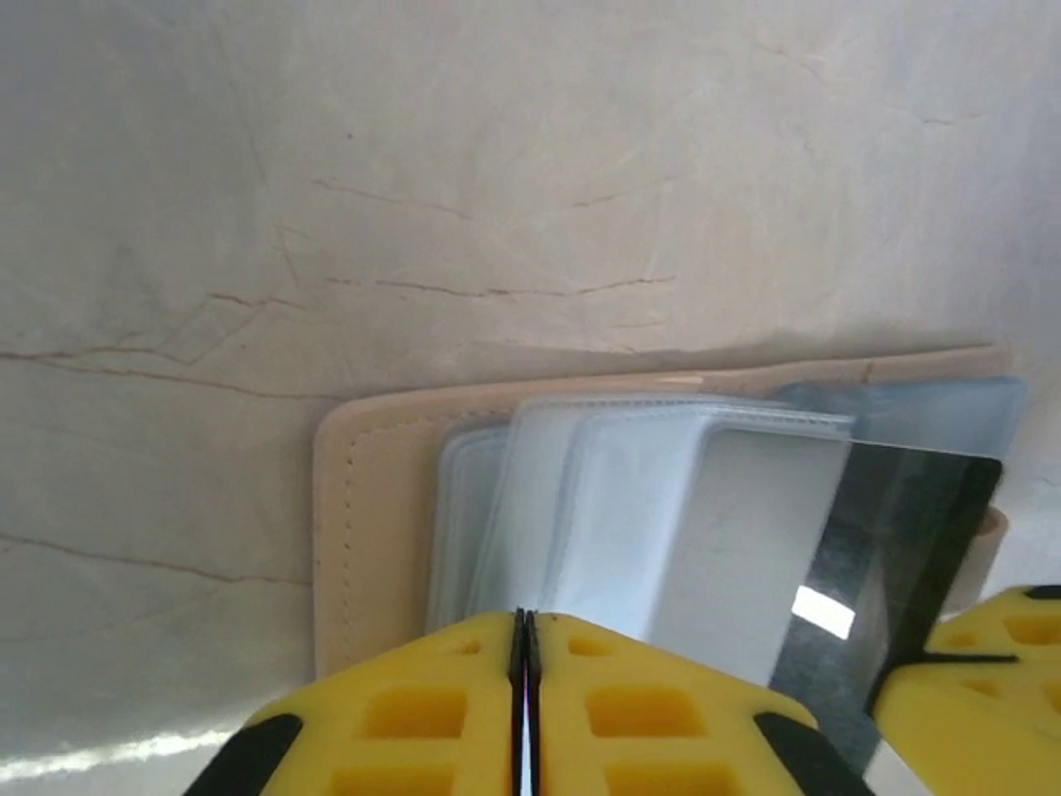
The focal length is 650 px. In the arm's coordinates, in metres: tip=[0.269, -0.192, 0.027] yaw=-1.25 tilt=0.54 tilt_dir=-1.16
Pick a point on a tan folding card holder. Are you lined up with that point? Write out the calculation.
Tan folding card holder: at (377, 446)
Where the gripper would land: (493, 606)
Error right in the image ≈ -0.015 m
Error up in the image ≈ 0.031 m
Image right, in the arm's axes = (cos(yaw), sin(yaw)) = (cos(-1.25), sin(-1.25)) = (0.315, -0.949)
Image up, in the arm's axes = (-sin(yaw), cos(yaw)) = (0.949, 0.315)
Move = error right · image right + error up · image up = -0.015 · (0.315, -0.949) + 0.031 · (0.949, 0.315) = (0.025, 0.024) m
New position = tip + move = (0.269, -0.192) + (0.025, 0.024) = (0.294, -0.168) m
Distance to move = √(0.025² + 0.024²) = 0.035 m
Lined up (within 0.02 m)? 0.035 ≥ 0.02, so no
